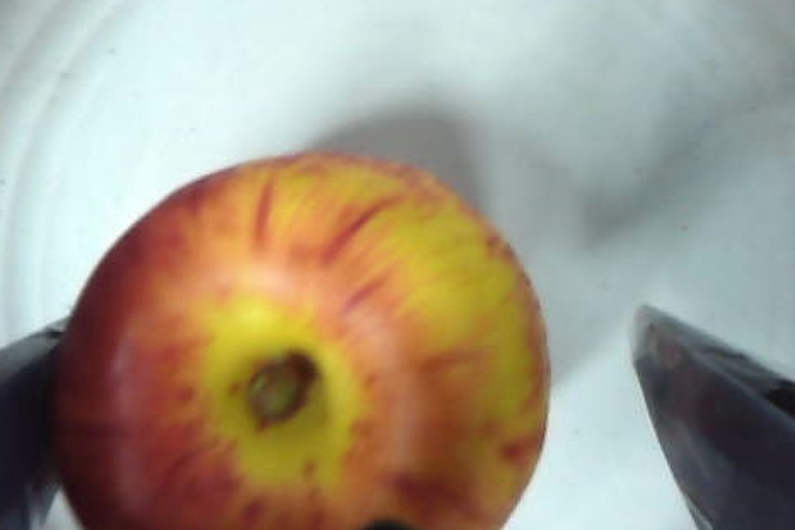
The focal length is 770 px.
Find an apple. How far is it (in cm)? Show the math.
Pixel: (299, 372)
Edges: (55, 371), (548, 371)
Size in the image = 548 - 55 = 493 px
Physical size: about 6.4 cm
Distance = focal length * physical size / size in the image = 770 * 6.4 / 493 = 10.0 cm
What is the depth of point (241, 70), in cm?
14.7
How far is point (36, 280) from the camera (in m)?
0.15
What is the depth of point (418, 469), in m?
0.09
